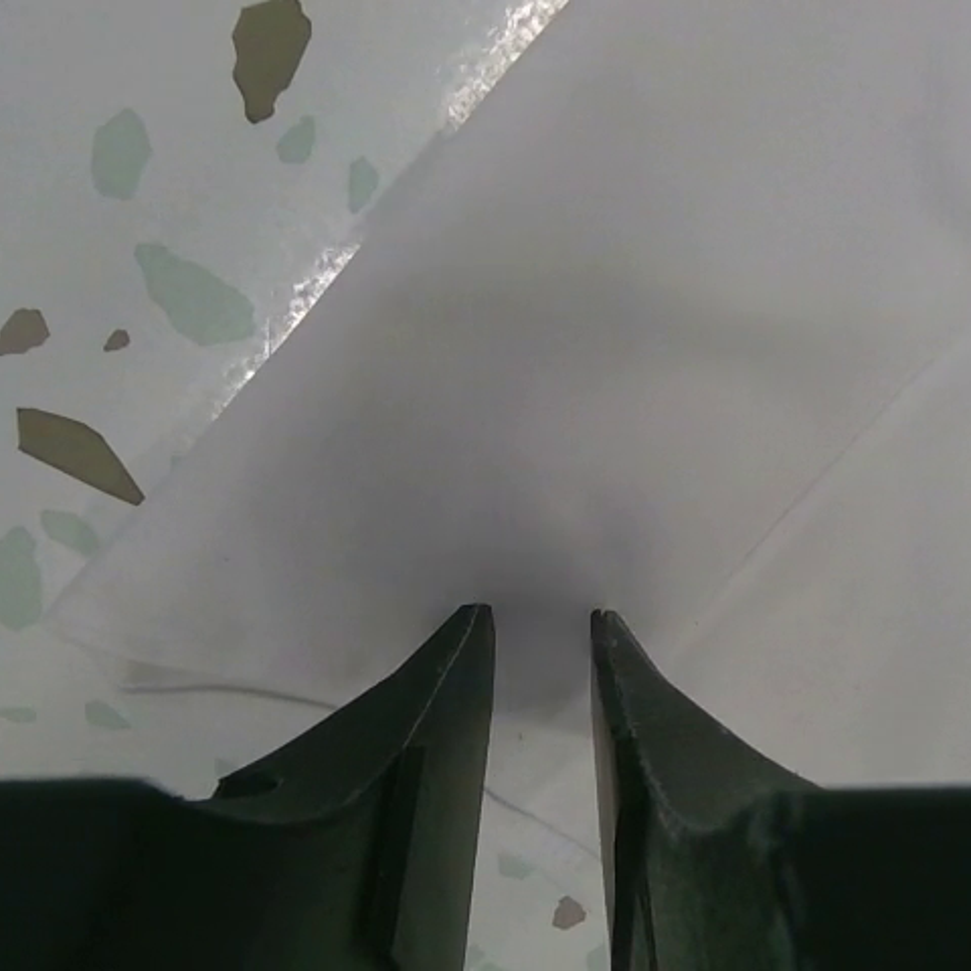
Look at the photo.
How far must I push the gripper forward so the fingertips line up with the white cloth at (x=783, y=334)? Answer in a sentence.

I'd say 3.9 cm.

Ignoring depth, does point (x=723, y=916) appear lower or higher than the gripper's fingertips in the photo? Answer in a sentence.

In the photo, point (x=723, y=916) appears lower than the gripper's fingertips.

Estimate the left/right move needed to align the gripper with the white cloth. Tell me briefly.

Roughly 4.6 cm to the right.

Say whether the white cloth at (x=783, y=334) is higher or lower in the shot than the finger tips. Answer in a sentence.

In the shot, the white cloth at (x=783, y=334) appears higher than the finger tips.

